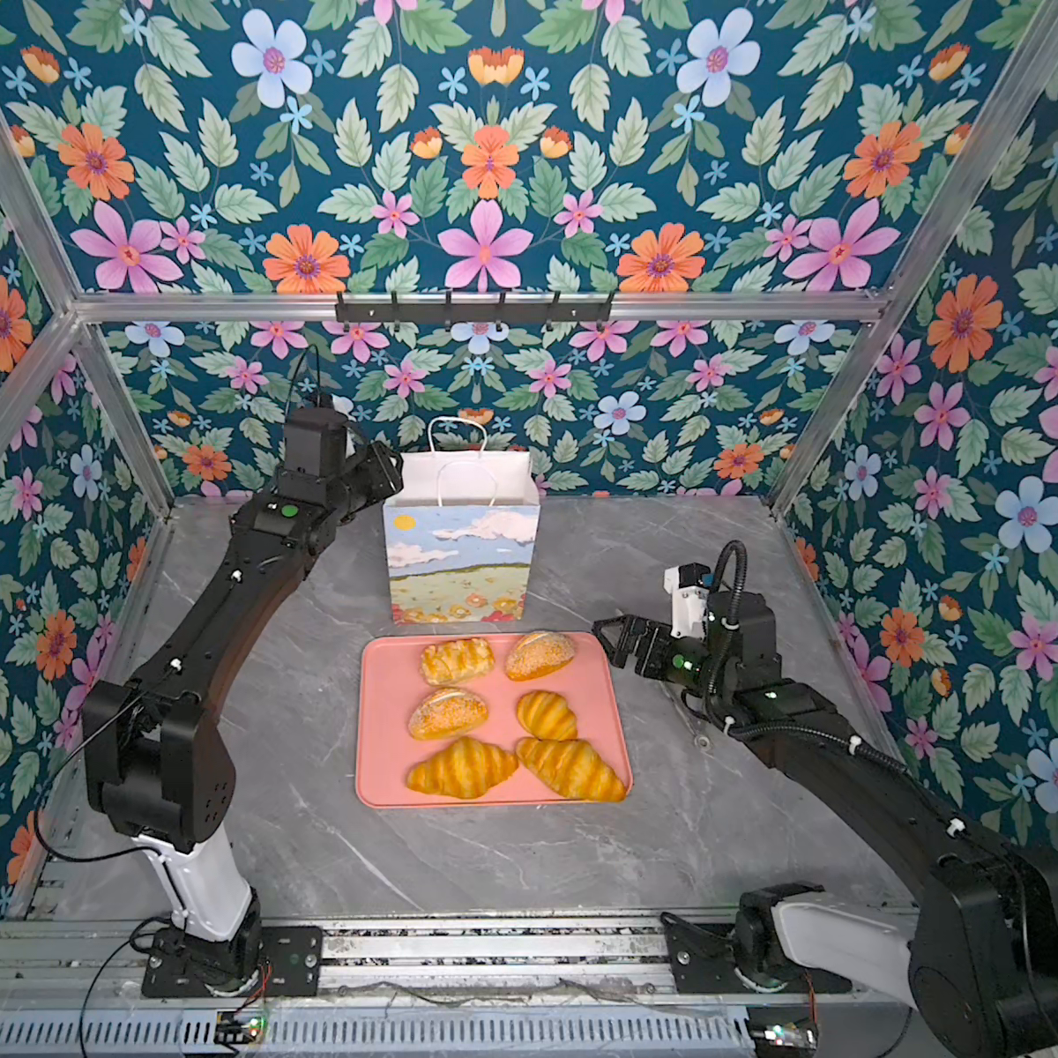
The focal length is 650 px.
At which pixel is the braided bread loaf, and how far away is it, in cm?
(444, 663), 96.3 cm
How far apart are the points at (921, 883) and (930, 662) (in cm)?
58.0
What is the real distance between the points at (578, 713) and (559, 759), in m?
0.104
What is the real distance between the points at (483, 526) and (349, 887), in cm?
49.8
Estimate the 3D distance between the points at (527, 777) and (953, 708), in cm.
58.0
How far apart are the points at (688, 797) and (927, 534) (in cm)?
50.0
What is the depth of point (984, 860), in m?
0.437
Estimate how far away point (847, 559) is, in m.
1.085
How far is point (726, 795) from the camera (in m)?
0.883
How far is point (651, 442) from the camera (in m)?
1.171
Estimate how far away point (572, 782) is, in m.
0.847
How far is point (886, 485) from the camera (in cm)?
98.4
